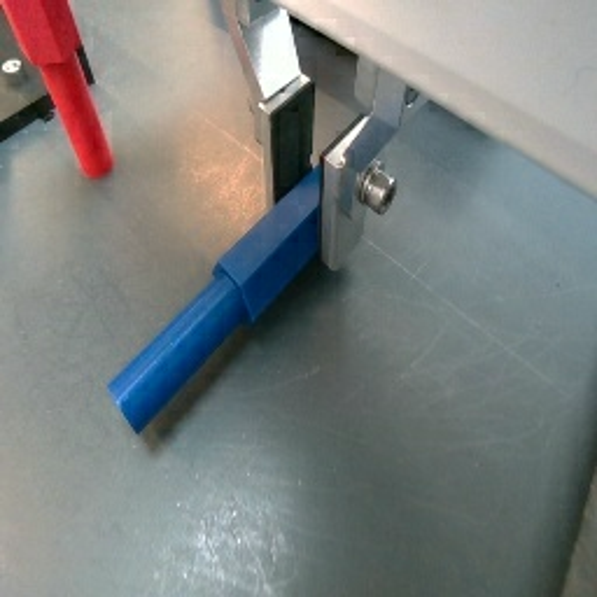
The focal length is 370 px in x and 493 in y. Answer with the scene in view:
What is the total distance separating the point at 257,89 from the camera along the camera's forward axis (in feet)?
0.430

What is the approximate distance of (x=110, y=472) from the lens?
4.59 inches

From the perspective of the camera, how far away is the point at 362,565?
106 mm

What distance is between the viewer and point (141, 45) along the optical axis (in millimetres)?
234

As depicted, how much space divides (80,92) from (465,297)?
0.570 feet

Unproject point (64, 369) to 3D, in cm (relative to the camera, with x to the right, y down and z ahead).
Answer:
(-8.4, 2.0, 13.2)

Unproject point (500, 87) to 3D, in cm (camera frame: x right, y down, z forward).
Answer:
(3.5, -2.7, 6.1)

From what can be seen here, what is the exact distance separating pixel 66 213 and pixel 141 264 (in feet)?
0.152

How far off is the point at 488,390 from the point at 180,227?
0.442ft

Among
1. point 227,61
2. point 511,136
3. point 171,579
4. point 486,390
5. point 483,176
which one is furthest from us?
point 227,61

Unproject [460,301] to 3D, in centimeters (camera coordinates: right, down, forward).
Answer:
(6.9, 0.1, 14.7)

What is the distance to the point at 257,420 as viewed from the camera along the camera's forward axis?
0.125 meters

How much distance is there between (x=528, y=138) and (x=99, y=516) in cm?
13.2

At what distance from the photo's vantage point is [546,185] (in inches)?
7.05

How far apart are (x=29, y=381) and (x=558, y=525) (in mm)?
181

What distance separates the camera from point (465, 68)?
64 millimetres

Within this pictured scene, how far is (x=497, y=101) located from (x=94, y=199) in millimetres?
170

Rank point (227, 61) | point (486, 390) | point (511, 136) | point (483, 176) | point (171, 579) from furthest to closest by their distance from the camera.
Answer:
point (227, 61), point (483, 176), point (486, 390), point (171, 579), point (511, 136)

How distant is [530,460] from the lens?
12.0cm

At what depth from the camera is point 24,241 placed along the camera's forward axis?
6.28 inches

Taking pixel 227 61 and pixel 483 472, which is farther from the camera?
pixel 227 61

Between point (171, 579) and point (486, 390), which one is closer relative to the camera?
point (171, 579)

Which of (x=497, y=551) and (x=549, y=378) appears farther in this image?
(x=549, y=378)
